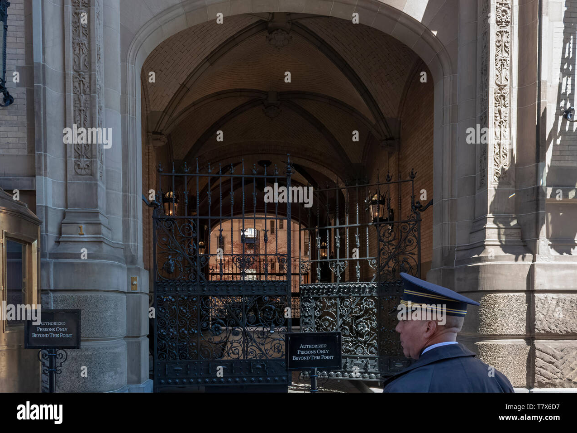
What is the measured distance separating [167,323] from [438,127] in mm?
5416

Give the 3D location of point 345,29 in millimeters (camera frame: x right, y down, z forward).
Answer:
(1420, -4652, 13173)

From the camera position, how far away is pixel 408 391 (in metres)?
2.43

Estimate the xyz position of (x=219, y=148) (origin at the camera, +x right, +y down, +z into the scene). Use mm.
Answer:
(-2732, -2704, 20983)

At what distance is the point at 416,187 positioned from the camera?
46.1 ft

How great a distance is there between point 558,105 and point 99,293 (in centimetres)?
690

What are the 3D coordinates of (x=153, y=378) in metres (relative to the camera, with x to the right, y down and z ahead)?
(-2.12, 2.54, 8.29)

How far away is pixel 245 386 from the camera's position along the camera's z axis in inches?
324

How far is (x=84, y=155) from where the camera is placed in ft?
23.8

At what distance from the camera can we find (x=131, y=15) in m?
8.15

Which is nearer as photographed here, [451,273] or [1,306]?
[1,306]

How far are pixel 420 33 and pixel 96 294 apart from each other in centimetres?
645

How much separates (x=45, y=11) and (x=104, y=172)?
230 centimetres

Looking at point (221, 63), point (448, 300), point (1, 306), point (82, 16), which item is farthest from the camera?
point (221, 63)

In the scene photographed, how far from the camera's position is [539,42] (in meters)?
7.56

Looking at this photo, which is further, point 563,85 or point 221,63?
point 221,63

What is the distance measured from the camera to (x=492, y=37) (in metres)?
7.79

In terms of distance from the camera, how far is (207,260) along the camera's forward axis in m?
9.06

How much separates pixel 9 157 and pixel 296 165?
17347 millimetres

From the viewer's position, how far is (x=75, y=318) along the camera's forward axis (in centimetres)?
599

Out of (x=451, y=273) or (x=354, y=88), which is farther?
(x=354, y=88)

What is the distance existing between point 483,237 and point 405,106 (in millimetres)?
7909

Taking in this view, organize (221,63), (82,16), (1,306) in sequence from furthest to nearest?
1. (221,63)
2. (82,16)
3. (1,306)
